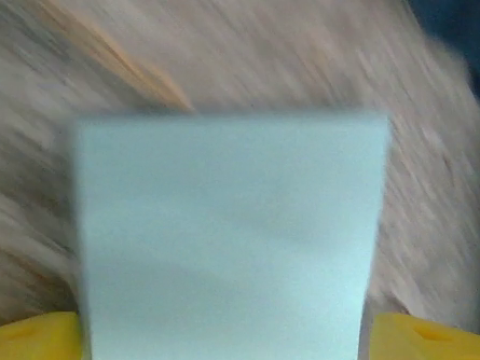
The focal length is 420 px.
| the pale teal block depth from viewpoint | 4 inches. |
